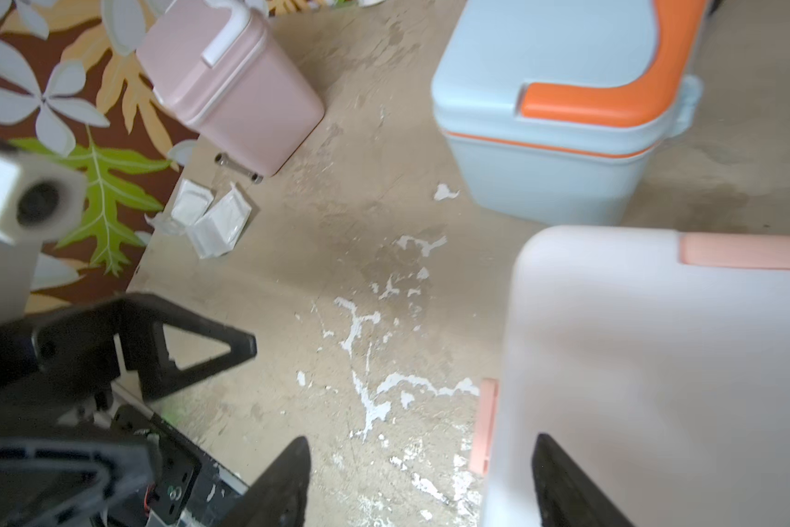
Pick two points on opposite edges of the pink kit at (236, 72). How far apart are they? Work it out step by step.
Real size ~ 15.1 cm
Edge pixels: (190, 127), (271, 32)
Size in pixels = sqrt((271 - 190)**2 + (127 - 32)**2) = 125 px
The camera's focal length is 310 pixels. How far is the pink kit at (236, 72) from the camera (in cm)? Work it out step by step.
Distance = focal length * real size / size in pixels = 310 * 15.1 / 125 = 37.4 cm
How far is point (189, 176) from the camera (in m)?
0.604
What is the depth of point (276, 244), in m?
0.463
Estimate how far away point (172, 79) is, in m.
0.382
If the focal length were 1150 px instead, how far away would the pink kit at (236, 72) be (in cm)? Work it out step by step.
Distance = focal length * real size / size in pixels = 1150 * 15.1 / 125 = 138.9 cm
